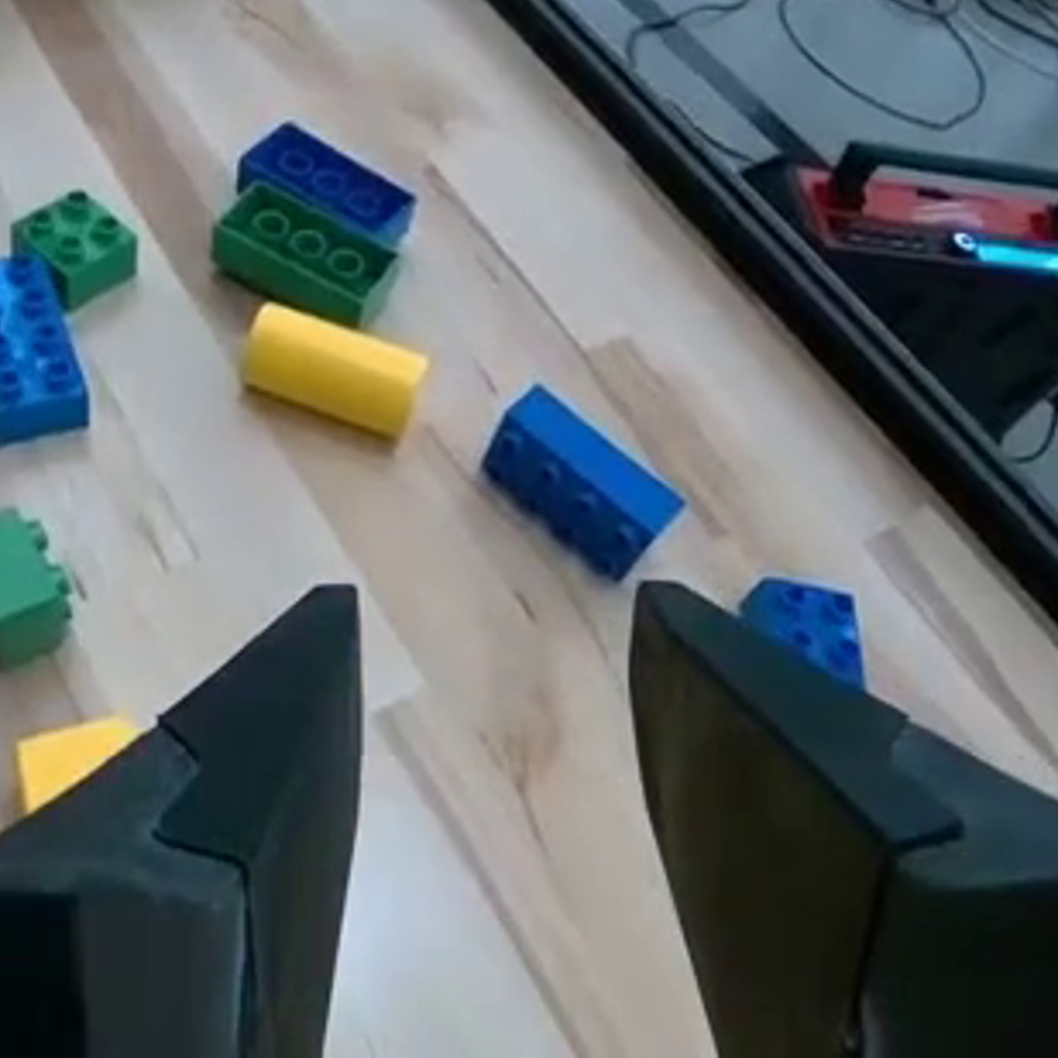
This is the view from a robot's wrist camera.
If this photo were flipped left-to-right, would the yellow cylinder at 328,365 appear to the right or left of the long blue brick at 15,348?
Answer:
Left.
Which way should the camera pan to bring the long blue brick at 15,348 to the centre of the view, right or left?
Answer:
Left.
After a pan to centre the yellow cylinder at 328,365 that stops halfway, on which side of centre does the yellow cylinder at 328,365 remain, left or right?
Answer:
Left.
